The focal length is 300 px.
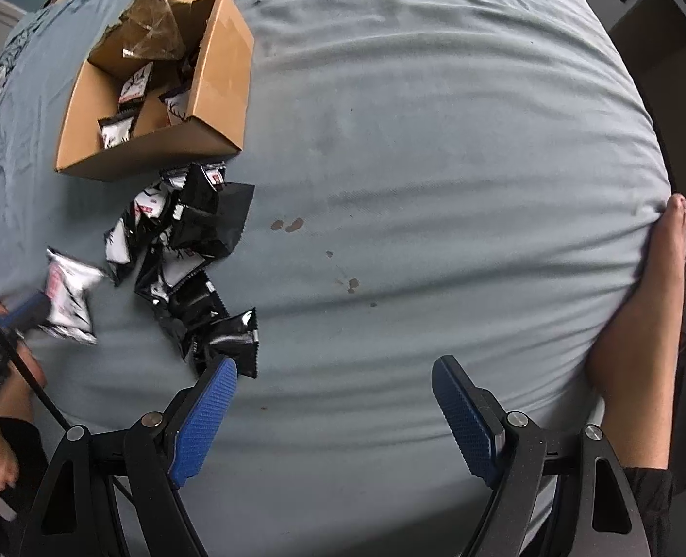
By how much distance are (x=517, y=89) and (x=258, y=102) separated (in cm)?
22.2

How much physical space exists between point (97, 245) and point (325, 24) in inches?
12.48

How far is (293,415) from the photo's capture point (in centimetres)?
23.1

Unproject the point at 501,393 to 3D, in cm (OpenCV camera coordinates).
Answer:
(13.2, 9.5, 21.2)

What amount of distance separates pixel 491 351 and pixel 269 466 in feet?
0.73

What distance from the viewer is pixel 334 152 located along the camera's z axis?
0.696 ft

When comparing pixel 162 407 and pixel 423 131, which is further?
pixel 162 407

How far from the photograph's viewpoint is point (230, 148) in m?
0.21

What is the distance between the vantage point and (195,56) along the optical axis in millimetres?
185

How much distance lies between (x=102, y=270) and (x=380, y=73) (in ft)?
1.07

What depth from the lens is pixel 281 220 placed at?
221 mm

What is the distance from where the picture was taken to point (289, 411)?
9.12 inches

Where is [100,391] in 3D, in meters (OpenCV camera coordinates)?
(-0.293, 0.137, 0.257)

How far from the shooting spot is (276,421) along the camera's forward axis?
23.3 centimetres

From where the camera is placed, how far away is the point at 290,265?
223 mm

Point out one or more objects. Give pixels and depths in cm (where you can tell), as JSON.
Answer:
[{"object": "bed", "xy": [432, 170], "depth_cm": 20.4}, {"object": "snack packet", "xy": [68, 298]}]

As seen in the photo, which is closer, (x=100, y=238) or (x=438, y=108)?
(x=438, y=108)
